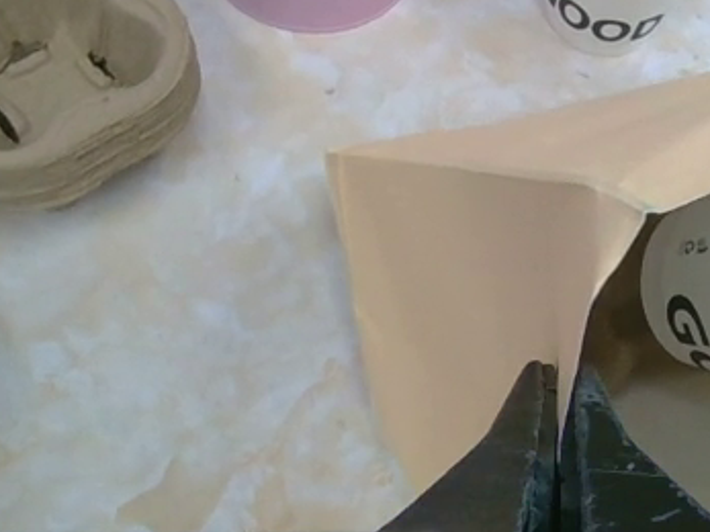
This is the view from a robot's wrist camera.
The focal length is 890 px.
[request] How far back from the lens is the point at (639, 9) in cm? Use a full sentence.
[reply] By my estimate, the point at (639, 9) is 41.4 centimeters from the camera.
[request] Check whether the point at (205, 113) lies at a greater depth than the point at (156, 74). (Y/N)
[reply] Y
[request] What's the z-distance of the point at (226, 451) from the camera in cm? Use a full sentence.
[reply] The point at (226, 451) has a depth from the camera of 37.3 centimeters.
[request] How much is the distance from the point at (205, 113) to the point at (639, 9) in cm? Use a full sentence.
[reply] The distance from the point at (205, 113) to the point at (639, 9) is 21.3 centimeters.
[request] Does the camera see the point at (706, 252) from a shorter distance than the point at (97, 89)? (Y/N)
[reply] Y
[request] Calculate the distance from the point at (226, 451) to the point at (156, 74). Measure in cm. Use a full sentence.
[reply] The Euclidean distance from the point at (226, 451) to the point at (156, 74) measures 14.9 centimeters.
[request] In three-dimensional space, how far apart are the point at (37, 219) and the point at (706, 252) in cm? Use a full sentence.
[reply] The estimated distance from the point at (706, 252) to the point at (37, 219) is 28.9 centimeters.
